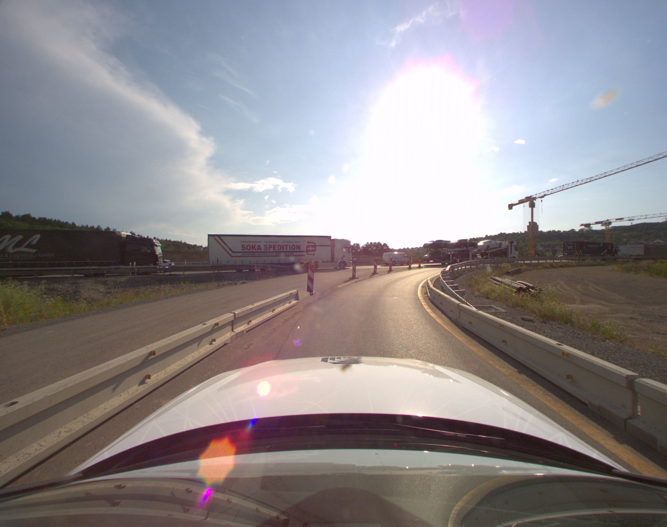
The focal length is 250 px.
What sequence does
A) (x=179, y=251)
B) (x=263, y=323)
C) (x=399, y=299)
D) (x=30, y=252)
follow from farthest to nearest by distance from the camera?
1. (x=179, y=251)
2. (x=30, y=252)
3. (x=399, y=299)
4. (x=263, y=323)

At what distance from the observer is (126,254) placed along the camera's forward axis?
23.1m

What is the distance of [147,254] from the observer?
23771 mm

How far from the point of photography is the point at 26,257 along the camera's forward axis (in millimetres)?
20591

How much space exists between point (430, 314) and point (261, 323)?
4754 millimetres

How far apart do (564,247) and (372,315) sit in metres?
66.3

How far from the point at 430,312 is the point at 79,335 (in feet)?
27.5

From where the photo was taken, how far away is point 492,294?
36.5ft

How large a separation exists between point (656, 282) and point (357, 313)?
25.7m

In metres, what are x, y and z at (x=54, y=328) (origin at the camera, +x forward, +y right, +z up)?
(5.40, -6.13, -1.43)

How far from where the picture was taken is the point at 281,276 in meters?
21.4

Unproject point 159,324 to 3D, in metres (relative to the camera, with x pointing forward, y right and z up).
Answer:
(5.81, -4.17, -1.44)

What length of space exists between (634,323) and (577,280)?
54.0 ft

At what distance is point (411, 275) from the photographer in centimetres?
2206

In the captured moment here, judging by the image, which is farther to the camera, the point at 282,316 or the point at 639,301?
the point at 639,301

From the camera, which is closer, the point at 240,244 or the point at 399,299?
the point at 399,299

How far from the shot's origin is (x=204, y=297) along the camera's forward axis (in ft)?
32.8

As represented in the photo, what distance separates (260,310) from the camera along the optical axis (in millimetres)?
6140

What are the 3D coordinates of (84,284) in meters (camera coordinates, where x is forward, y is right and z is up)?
(17.47, -17.80, -1.56)

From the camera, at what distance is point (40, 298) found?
8078 mm

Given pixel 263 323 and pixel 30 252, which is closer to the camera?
pixel 263 323

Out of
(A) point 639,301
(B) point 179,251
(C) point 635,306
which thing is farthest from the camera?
(B) point 179,251

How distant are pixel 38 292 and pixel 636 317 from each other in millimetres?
20464
